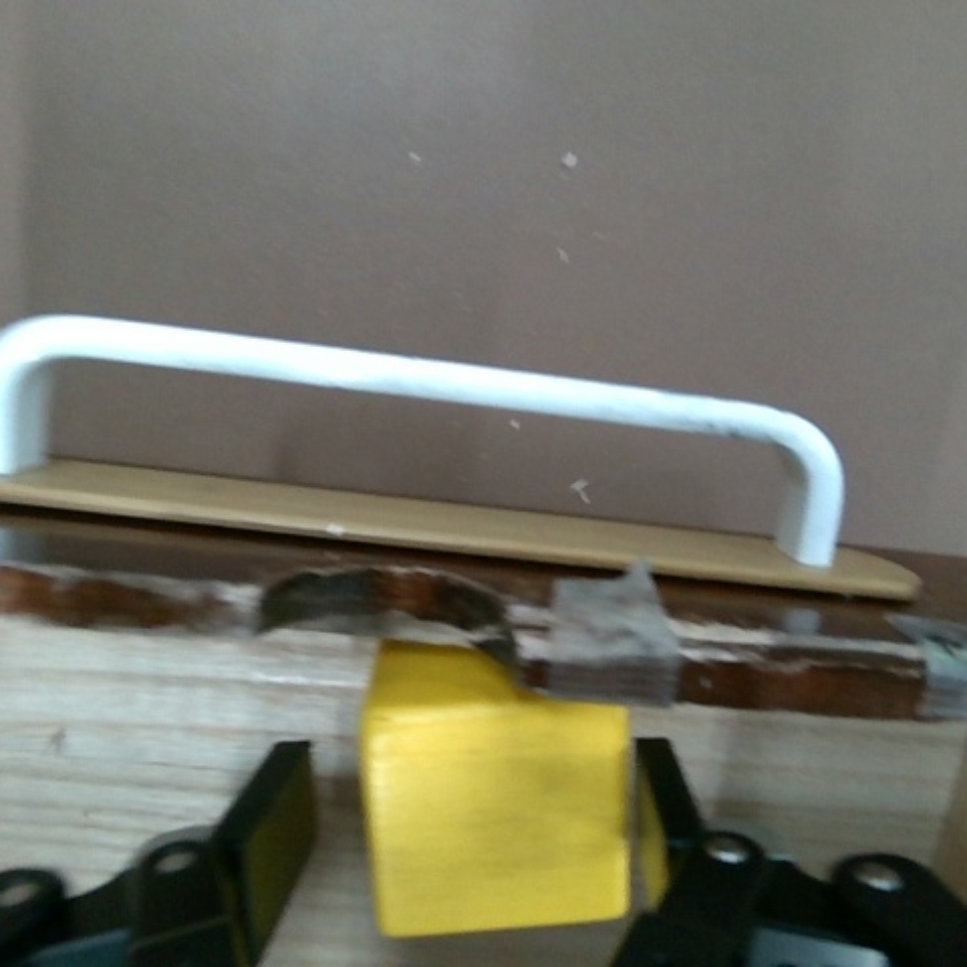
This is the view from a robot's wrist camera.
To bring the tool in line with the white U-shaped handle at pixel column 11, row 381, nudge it left.
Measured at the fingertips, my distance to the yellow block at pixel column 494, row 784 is 31 millimeters.
